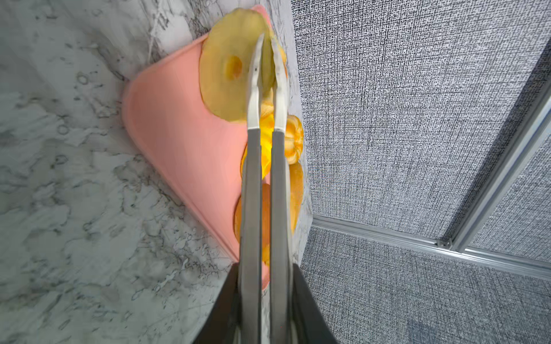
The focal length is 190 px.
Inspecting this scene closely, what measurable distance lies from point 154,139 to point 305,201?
546mm

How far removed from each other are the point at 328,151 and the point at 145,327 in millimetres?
576

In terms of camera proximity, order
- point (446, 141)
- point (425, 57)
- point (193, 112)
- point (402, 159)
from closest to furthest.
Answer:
point (193, 112), point (425, 57), point (446, 141), point (402, 159)

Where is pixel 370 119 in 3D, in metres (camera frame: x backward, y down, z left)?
(-0.522, -0.116, -0.280)

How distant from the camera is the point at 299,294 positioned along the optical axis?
73 mm

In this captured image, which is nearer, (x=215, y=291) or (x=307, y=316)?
(x=307, y=316)

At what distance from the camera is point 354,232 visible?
766mm

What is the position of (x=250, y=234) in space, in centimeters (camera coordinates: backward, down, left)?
(-7.9, 2.6, 0.7)

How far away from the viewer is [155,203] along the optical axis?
166mm

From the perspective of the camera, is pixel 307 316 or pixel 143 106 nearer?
pixel 307 316

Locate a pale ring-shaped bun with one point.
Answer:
[232,68]

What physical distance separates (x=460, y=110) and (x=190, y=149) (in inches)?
22.75

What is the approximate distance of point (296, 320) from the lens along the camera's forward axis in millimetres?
68

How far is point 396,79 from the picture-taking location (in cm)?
44.8

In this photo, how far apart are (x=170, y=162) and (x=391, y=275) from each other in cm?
77.0

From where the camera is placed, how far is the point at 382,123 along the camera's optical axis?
0.518 meters

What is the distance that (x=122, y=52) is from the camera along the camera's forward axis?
0.444 ft

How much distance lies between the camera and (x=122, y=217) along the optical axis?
0.144 m
